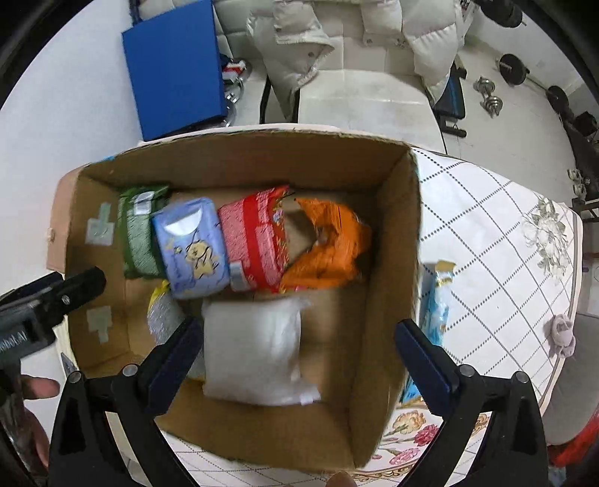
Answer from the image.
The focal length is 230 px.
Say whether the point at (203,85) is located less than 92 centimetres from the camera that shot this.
yes
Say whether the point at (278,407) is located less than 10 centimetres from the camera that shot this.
no
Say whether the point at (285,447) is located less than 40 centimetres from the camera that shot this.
yes
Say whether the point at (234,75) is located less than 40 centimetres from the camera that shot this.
no
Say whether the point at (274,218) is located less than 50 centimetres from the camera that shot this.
yes
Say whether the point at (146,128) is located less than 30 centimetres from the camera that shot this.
no
